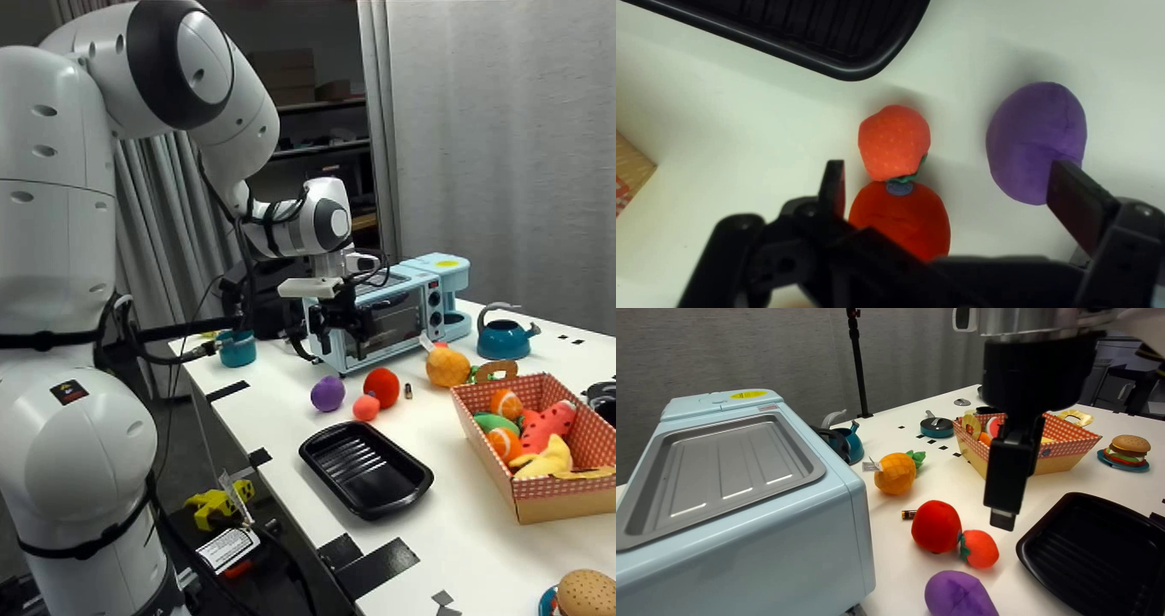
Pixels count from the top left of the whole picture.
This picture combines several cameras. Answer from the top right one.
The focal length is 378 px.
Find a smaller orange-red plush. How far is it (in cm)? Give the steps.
Location: (894, 141)
Edges: (858, 150), (930, 133)
Span in the image = sqrt((930 - 858)**2 + (150 - 133)**2) = 74 px
Actual span ~ 5.5 cm
Depth = focal length * actual span / span in the image = 378 * 5.5 / 74 = 28.1 cm
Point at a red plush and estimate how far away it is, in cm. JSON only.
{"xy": [907, 217], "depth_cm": 25.9}
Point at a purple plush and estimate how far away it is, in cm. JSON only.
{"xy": [1033, 141], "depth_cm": 22.1}
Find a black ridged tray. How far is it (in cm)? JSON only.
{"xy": [849, 5], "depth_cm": 28.8}
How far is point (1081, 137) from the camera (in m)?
0.226
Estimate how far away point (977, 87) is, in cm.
30.1
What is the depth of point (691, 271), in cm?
36.1
